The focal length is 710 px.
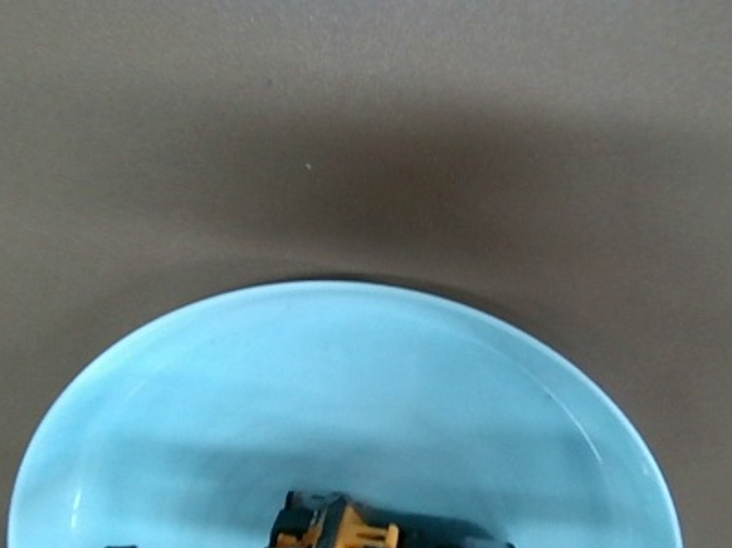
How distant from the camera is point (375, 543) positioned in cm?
18.6

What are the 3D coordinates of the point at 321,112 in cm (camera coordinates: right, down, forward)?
(-1.0, -3.9, 17.3)

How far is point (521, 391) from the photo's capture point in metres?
0.183

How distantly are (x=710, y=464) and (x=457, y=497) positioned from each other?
0.234 feet

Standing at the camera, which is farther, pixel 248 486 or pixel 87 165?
pixel 248 486

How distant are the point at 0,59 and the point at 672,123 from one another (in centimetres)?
16.1

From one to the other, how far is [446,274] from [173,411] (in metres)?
0.085

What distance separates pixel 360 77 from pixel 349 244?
4.1 cm

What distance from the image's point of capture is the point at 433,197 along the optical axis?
177mm

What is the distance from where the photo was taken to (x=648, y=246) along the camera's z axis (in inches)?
6.90

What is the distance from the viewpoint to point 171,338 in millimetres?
180

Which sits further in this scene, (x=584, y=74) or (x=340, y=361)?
(x=340, y=361)

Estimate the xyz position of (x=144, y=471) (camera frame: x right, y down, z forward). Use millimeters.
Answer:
(-64, 57, 204)

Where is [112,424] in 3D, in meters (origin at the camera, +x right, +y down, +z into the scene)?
(-0.069, 0.041, 0.196)

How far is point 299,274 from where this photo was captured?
0.186 metres

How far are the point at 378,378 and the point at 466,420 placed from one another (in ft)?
0.087

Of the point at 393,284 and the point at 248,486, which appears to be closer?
the point at 393,284

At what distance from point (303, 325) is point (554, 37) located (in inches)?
3.64

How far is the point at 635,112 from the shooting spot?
16.7cm

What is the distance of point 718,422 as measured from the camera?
0.187m

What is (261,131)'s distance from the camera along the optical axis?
0.176 meters
